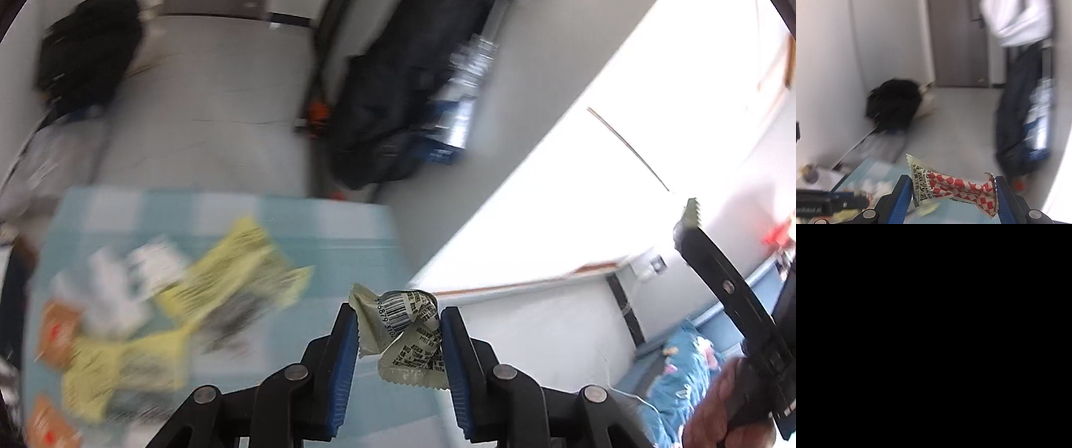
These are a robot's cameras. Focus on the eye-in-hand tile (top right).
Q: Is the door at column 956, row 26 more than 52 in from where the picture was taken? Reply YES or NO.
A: YES
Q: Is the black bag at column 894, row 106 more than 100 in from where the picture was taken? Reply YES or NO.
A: NO
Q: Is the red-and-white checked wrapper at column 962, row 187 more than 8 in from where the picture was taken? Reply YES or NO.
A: NO
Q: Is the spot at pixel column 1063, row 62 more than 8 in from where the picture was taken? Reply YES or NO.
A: YES
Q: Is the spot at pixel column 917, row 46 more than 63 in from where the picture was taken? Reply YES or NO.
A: YES
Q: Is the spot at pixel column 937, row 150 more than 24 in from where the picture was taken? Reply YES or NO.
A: YES
